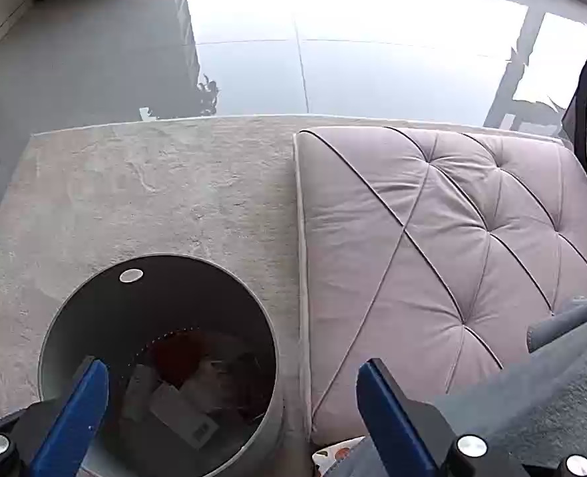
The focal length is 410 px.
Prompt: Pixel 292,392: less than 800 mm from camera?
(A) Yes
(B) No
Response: (A) Yes

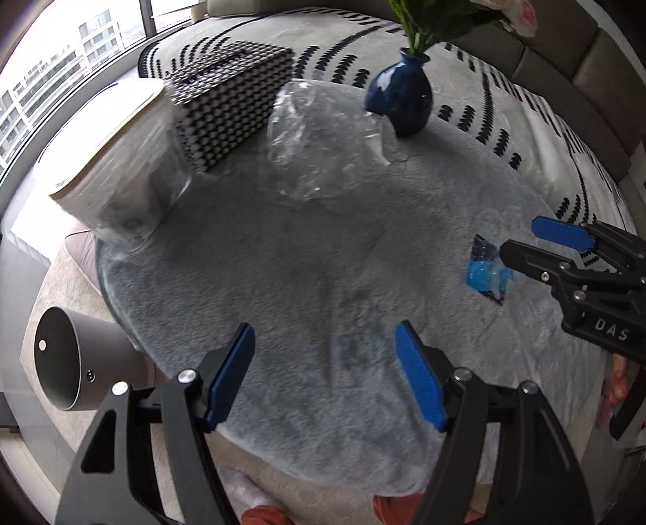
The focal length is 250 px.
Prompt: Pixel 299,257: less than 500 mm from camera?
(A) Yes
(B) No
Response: (A) Yes

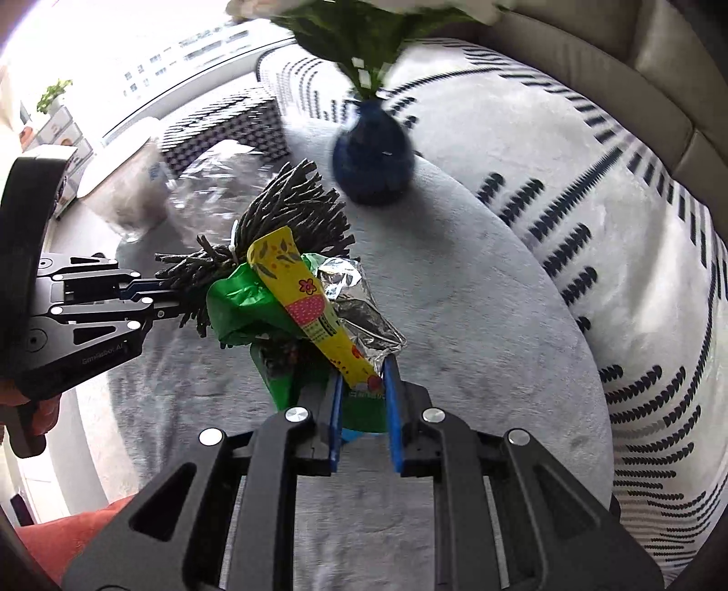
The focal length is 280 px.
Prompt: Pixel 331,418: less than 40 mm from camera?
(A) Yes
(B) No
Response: (B) No

